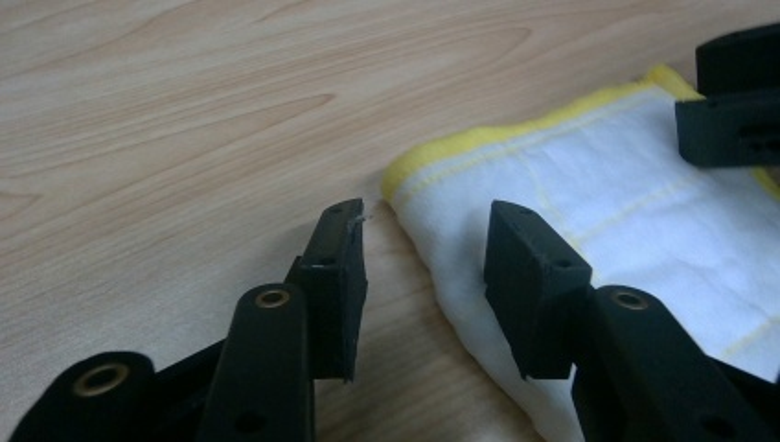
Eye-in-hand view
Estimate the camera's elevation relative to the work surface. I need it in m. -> 0.106 metres
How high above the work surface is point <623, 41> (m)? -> 0.000 metres
